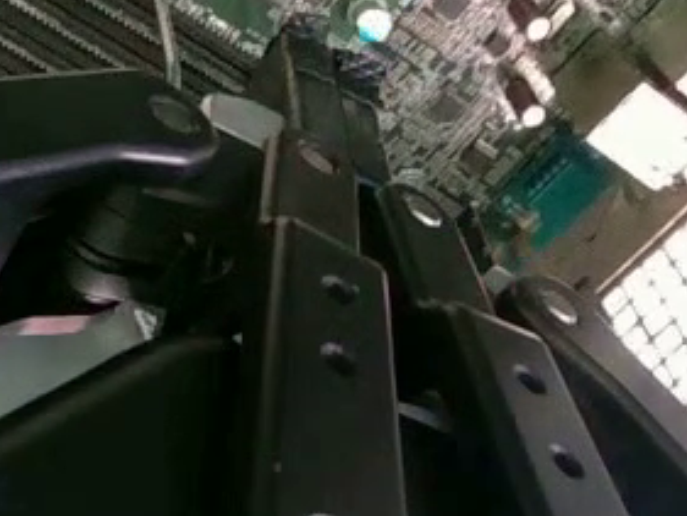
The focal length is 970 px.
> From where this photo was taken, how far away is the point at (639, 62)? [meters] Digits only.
0.215
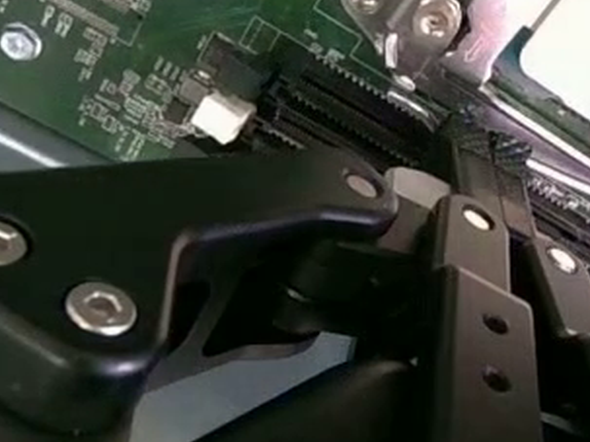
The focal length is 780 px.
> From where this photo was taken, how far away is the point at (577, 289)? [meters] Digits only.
0.113
